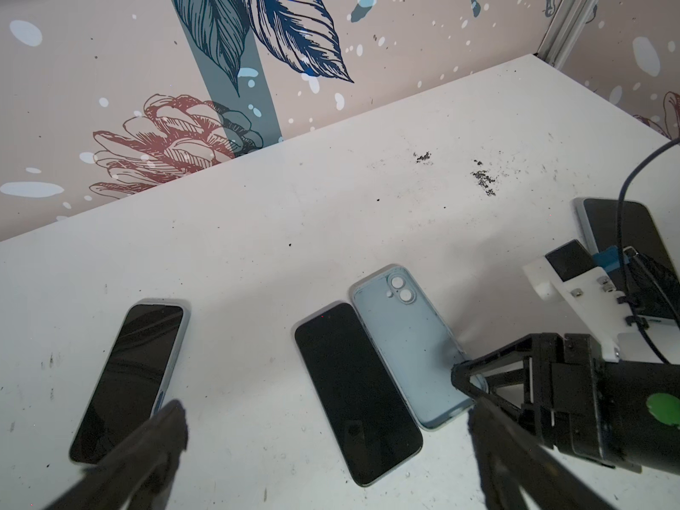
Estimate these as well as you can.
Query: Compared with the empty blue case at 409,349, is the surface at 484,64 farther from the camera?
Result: yes
